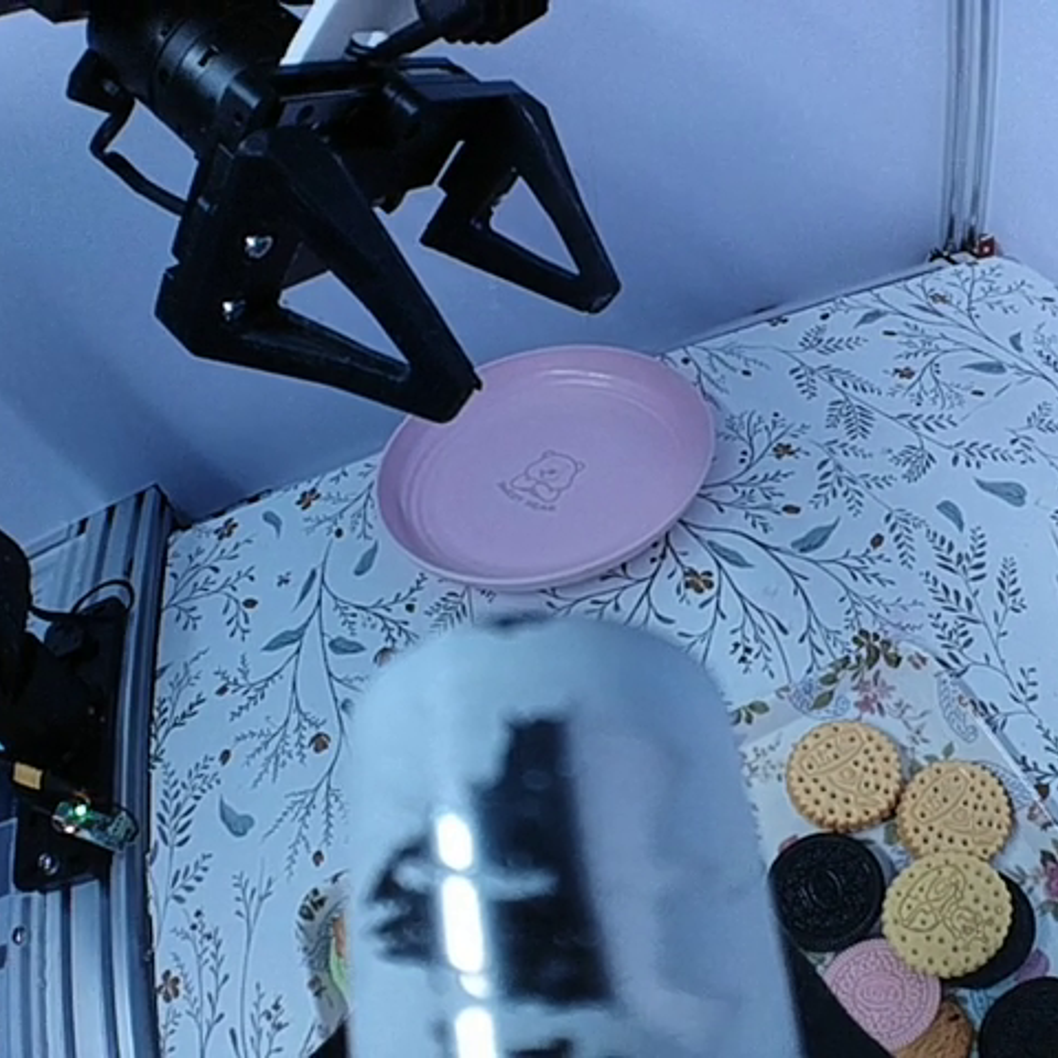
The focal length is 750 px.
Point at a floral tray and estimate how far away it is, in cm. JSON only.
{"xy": [891, 688], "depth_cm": 30.9}
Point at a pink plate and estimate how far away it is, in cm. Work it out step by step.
Position in the image: (576, 457)
Endpoints: (382, 509), (710, 427)
Span in the image = √((710 − 382)² + (509 − 427)²) = 338 px
True span ≈ 19.4 cm
Distance = focal length × true span ÷ span in the image = 750 × 19.4 ÷ 338 = 43.0 cm
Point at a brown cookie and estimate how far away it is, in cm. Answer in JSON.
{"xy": [955, 810], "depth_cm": 25.4}
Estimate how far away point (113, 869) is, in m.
0.307
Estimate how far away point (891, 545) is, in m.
0.367
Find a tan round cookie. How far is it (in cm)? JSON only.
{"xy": [840, 770], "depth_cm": 27.8}
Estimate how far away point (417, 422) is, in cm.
46.7
